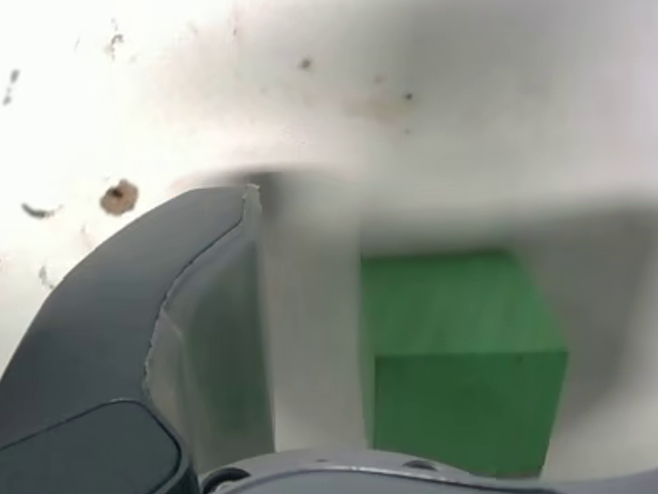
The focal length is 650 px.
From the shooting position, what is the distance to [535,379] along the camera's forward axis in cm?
14.1

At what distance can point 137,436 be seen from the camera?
2.74 inches

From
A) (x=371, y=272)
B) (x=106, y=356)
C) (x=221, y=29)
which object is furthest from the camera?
(x=371, y=272)

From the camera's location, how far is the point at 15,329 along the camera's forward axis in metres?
0.176

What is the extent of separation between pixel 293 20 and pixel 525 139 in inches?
2.37

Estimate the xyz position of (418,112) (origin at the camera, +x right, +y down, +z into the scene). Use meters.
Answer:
(0.020, -0.031, 0.152)

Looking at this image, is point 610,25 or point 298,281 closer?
point 610,25

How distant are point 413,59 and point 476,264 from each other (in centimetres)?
5.4

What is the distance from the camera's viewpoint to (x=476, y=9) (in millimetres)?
141

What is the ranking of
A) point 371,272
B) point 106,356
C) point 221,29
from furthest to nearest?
point 371,272, point 221,29, point 106,356

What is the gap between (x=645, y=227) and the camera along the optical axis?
171 millimetres

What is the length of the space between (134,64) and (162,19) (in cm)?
1.2

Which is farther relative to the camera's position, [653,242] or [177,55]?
[653,242]

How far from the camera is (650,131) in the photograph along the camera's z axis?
15.8 cm

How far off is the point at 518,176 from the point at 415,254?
0.102 ft

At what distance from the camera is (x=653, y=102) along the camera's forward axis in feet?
0.506

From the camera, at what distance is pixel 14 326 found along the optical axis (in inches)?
6.88

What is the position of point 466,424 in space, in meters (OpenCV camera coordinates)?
(0.029, 0.038, 0.145)

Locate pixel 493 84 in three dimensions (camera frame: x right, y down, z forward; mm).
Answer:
(36, -36, 150)

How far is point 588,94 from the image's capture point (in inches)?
5.99

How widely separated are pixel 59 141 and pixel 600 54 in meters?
0.123

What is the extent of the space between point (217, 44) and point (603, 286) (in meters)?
0.116

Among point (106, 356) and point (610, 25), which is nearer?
point (106, 356)
